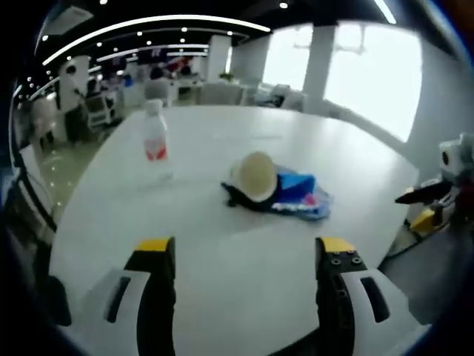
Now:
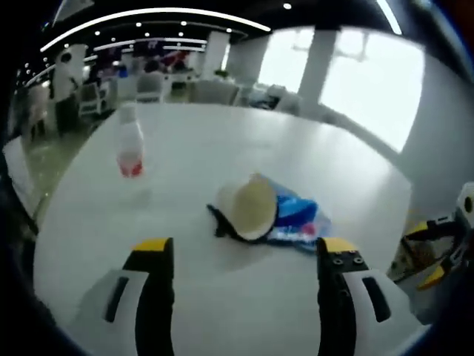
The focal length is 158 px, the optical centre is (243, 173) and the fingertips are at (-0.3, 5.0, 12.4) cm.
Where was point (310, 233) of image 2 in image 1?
[311, 203]
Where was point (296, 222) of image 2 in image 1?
[298, 194]
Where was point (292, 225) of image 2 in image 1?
[294, 198]
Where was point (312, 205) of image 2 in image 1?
[311, 178]
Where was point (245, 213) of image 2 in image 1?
[250, 178]
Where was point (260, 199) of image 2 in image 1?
[261, 166]
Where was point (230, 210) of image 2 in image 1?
[238, 179]
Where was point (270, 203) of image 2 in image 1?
[270, 169]
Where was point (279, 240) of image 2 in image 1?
[283, 210]
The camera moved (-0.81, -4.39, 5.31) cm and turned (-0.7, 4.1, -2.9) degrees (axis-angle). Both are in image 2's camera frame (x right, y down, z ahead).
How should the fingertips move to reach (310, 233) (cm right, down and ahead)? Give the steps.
In image 1: (311, 203)
Lens distortion: too large to triangulate
Estimated depth ≈ 25.1 cm
Right of the camera ≈ 12.2 cm
Down from the camera ≈ 10.8 cm
From the fingertips = (right, down, depth) - fingertips = (12.2, 10.8, 25.1) - (-0.3, 5.0, 12.4) = (12.5, 5.8, 12.7) cm
Between the fingers? no
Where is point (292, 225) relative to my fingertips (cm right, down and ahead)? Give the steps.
In image 1: (294, 198)
Lens distortion: too large to triangulate
Estimated depth ≈ 26.0 cm
Right of the camera ≈ 8.7 cm
Down from the camera ≈ 9.3 cm
From the fingertips = (right, down, depth) - fingertips = (8.7, 9.3, 26.0) - (-0.3, 5.0, 12.4) = (9.0, 4.3, 13.6) cm
Between the fingers? no
